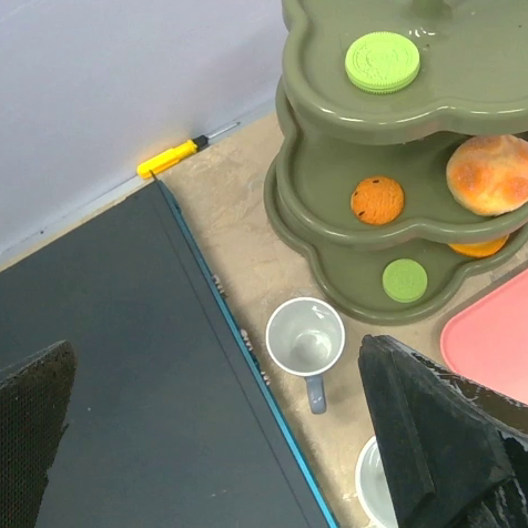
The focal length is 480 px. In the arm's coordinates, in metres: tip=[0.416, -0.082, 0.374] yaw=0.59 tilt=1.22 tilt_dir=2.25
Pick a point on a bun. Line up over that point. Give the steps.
Bun: at (496, 172)
Where the gripper would land: (323, 420)
Error right in the picture ~ 0.147 m
Error up in the picture ~ 0.157 m
Picture right, in the arm's axes = (cos(yaw), sin(yaw)) = (cos(0.59), sin(0.59)) = (0.831, 0.556)
Picture up, in the arm's axes = (-sin(yaw), cos(yaw)) = (-0.556, 0.831)
Move = error right * picture right + error up * picture up = 0.147 * (0.831, 0.556) + 0.157 * (-0.556, 0.831) = (0.035, 0.212) m
Target = tip + move = (0.416, -0.082) + (0.035, 0.212) = (0.451, 0.130) m
Length of the move = sqrt(0.035**2 + 0.212**2) = 0.215 m
Lined up already (within 0.02 m)? 0.215 >= 0.02, so no
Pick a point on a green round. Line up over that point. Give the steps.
Green round: at (382, 61)
Where the gripper would land: (323, 420)
Error right in the picture ~ 0.069 m
Error up in the picture ~ 0.190 m
Picture right, in the arm's axes = (cos(yaw), sin(yaw)) = (cos(0.59), sin(0.59)) = (0.831, 0.556)
Picture up, in the arm's axes = (-sin(yaw), cos(yaw)) = (-0.556, 0.831)
Move = error right * picture right + error up * picture up = 0.069 * (0.831, 0.556) + 0.190 * (-0.556, 0.831) = (-0.048, 0.196) m
Target = tip + move = (0.416, -0.082) + (-0.048, 0.196) = (0.368, 0.114) m
Length of the move = sqrt((-0.048)**2 + 0.196**2) = 0.202 m
Lined up already (within 0.02 m)? 0.202 >= 0.02, so no
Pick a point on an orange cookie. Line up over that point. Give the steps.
Orange cookie: at (378, 192)
Where the gripper would land: (323, 420)
Error right in the picture ~ 0.066 m
Error up in the picture ~ 0.164 m
Picture right, in the arm's axes = (cos(yaw), sin(yaw)) = (cos(0.59), sin(0.59)) = (0.831, 0.556)
Picture up, in the arm's axes = (-sin(yaw), cos(yaw)) = (-0.556, 0.831)
Move = error right * picture right + error up * picture up = 0.066 * (0.831, 0.556) + 0.164 * (-0.556, 0.831) = (-0.036, 0.173) m
Target = tip + move = (0.416, -0.082) + (-0.036, 0.173) = (0.380, 0.091) m
Length of the move = sqrt((-0.036)**2 + 0.173**2) = 0.177 m
Lined up already (within 0.02 m)? 0.177 >= 0.02, so no
